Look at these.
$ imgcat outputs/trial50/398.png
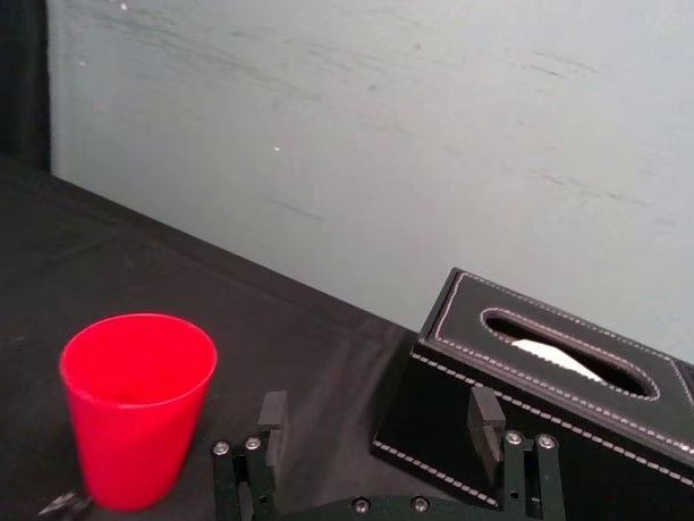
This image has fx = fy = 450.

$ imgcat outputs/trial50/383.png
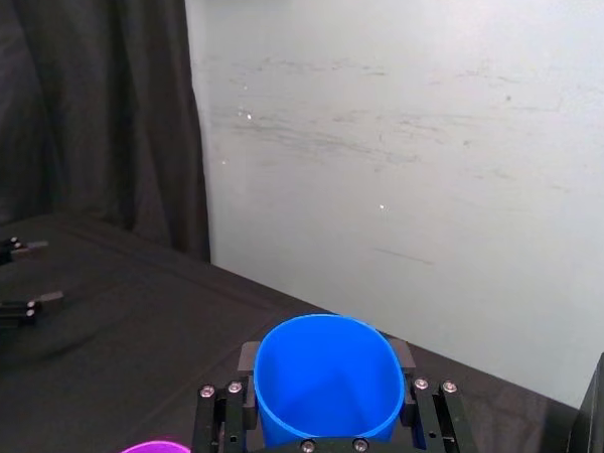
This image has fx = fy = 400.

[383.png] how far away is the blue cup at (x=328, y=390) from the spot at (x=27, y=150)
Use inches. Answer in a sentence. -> A string stretched from the spot at (x=27, y=150) to the blue cup at (x=328, y=390) would measure 31.6 inches.
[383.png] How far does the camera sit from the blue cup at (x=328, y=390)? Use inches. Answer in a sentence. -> The camera is separated from the blue cup at (x=328, y=390) by 7.3 inches.
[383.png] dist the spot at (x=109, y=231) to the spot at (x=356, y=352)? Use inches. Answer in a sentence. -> The straight-line distance between the spot at (x=109, y=231) and the spot at (x=356, y=352) is 26.6 inches.
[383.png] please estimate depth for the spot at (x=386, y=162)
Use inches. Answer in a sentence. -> The spot at (x=386, y=162) appears at a camera distance of 28.0 inches.
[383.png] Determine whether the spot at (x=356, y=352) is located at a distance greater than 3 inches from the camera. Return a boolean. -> true
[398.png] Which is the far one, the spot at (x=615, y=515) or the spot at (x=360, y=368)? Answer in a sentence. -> Seen from the camera, of the spot at (x=615, y=515) and the spot at (x=360, y=368) the further one is the spot at (x=360, y=368).
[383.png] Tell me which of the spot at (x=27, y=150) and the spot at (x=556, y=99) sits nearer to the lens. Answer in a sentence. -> Between the spot at (x=556, y=99) and the spot at (x=27, y=150), the nearer to the camera turns out to be the spot at (x=556, y=99).
